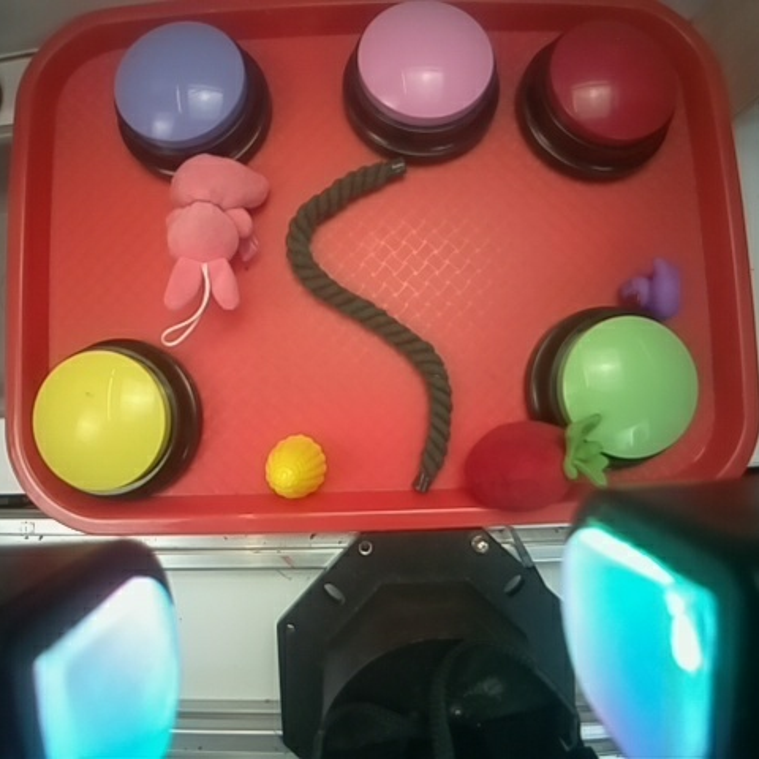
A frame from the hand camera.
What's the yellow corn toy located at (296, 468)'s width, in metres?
It measures about 0.032 metres.
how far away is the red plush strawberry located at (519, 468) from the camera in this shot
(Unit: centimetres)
Its depth is about 24.4 centimetres.
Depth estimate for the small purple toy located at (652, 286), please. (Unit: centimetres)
Estimated at 26.8 centimetres.
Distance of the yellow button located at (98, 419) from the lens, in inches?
It's about 9.8 inches away.
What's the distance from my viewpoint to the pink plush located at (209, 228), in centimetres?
Somewhere near 25.6 centimetres.
